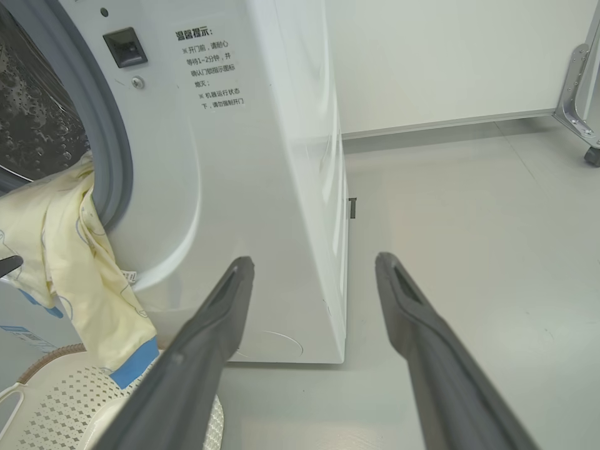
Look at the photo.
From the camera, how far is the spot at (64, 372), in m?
Around 0.454 meters.
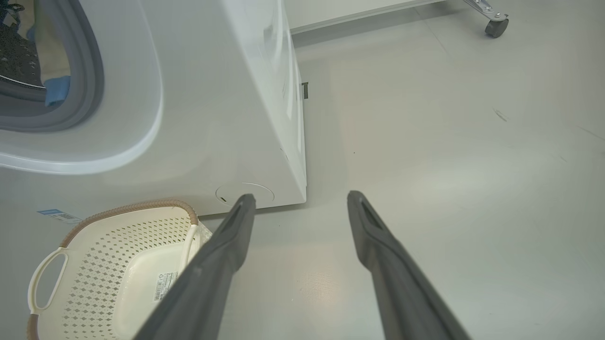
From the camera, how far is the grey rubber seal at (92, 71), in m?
Around 0.235 meters.
